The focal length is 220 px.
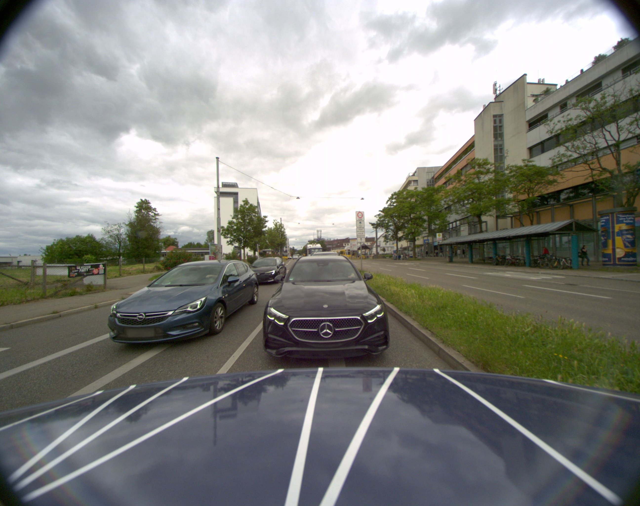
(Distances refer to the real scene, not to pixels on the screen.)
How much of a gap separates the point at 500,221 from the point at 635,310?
33960mm

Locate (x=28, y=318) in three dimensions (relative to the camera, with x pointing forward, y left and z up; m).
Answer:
(6.34, 8.27, -1.76)

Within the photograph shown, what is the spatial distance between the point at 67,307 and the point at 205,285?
247 inches

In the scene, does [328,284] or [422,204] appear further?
[422,204]

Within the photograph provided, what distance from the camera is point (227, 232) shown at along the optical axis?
2901 cm

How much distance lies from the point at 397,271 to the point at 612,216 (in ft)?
46.5

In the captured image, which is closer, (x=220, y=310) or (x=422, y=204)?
(x=220, y=310)

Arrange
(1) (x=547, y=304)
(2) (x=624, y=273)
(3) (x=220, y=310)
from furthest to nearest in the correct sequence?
(2) (x=624, y=273), (1) (x=547, y=304), (3) (x=220, y=310)

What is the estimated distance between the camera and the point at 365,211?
14.2 metres

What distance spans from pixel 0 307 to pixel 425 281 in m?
17.2

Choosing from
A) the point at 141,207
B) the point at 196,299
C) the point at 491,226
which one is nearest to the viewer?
the point at 196,299

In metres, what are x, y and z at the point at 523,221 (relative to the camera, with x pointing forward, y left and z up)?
(29.74, -26.77, 4.44)

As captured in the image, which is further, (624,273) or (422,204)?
(422,204)

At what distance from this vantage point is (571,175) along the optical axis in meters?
24.5

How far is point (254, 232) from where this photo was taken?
2832cm

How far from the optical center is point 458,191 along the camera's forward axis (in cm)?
3242

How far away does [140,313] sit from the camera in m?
3.76

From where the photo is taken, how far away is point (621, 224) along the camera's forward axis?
1470 centimetres

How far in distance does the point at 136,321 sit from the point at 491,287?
13252mm

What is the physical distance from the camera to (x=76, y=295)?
29.5 ft

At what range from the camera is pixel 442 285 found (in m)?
11.5

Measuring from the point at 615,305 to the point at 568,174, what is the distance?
27.3 m

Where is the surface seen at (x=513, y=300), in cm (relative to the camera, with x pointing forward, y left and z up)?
(778, -665, -156)
